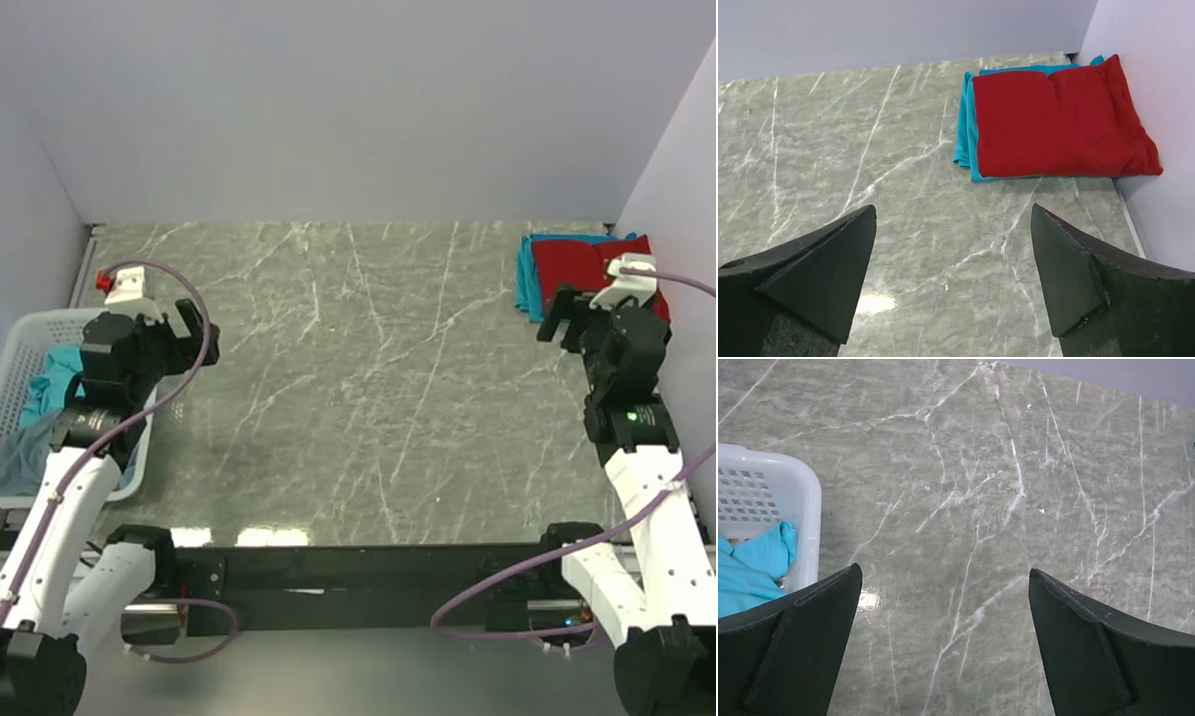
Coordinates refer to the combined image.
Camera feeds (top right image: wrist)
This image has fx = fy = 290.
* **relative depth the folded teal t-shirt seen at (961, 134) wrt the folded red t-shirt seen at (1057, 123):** 6.4cm
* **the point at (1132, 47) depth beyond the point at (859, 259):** 29.0cm
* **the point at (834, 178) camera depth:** 45.7cm
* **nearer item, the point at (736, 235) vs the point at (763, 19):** The point at (736, 235)
